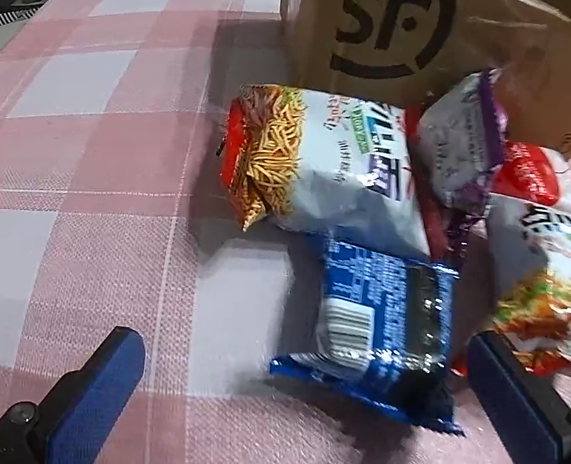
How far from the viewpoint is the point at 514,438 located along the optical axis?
0.07 metres

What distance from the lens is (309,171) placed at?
0.548ft

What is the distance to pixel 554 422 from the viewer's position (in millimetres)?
63

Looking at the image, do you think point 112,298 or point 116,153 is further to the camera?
point 116,153

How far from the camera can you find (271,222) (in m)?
0.22

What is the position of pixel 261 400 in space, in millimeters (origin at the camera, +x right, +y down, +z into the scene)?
(-12, 76, 166)

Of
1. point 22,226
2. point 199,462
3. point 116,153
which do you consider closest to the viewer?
point 199,462

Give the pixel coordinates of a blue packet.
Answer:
[373,329]

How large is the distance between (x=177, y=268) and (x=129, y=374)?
0.10m

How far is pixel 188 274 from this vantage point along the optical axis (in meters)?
0.20

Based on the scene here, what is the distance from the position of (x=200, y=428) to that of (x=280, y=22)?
0.37m

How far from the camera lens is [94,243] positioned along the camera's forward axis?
20.4 cm

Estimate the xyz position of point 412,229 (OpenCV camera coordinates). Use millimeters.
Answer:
(56, -1, 168)

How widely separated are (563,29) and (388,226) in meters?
0.16

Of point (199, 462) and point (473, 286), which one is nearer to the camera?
point (199, 462)

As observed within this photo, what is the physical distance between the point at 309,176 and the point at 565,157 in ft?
0.70

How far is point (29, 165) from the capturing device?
23.4cm

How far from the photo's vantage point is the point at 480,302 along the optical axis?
0.19m
